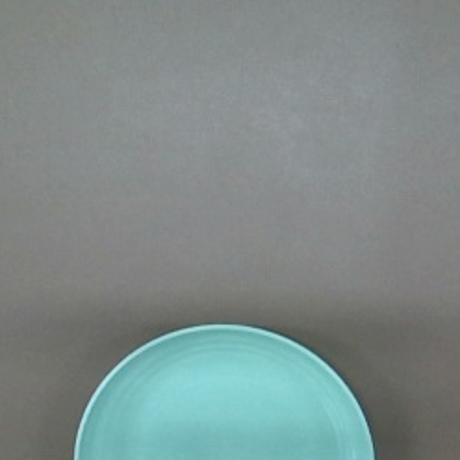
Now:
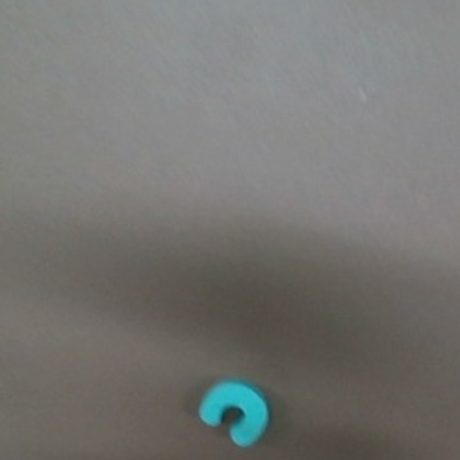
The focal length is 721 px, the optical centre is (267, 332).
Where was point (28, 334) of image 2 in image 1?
[452, 386]
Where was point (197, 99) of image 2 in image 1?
out of view
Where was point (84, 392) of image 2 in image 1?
out of view
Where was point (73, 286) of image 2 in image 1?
out of view
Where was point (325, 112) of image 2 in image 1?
out of view
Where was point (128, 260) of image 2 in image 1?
out of view
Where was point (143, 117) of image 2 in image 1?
out of view
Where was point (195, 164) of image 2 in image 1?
out of view
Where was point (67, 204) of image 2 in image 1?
out of view
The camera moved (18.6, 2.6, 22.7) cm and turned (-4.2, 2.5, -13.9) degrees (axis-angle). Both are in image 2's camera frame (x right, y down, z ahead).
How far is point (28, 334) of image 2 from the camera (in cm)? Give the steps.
In image 1: (452, 386)
Lens distortion: small
With the camera's turn undone = (452, 386) rotated by (4.2, -2.5, 13.9) degrees = (407, 372)
Shift in x = 407 − 28 = 379 px
Pixels from centre = 407 − 267 = 140 px
Depth = (focal length × move right − pixels from centre × move ahead) ÷ shift = (721 × 18.6 − 140 × 22.7) ÷ 379 = (13410.6 − 3178) ÷ 379 = 10232.6 ÷ 379 = 27.0 cm
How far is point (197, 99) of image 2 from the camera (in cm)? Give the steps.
In image 1: out of view, so can't triangulate
Estimated depth ≈ 24.9 cm
